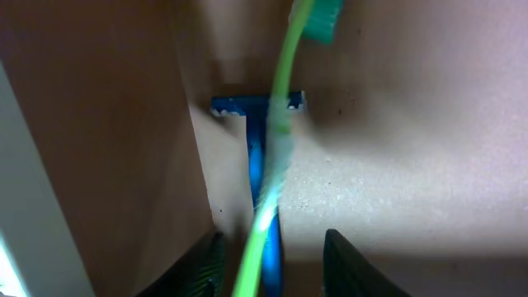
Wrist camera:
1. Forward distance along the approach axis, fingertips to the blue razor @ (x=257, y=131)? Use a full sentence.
The axial distance from the jaws to the blue razor @ (x=257, y=131) is 3.7cm.
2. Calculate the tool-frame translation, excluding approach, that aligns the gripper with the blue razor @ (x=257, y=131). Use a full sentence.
Aligning the claw with the blue razor @ (x=257, y=131) in the gripper's own frame takes 0.3cm left and 2.8cm up.
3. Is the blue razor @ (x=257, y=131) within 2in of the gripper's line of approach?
yes
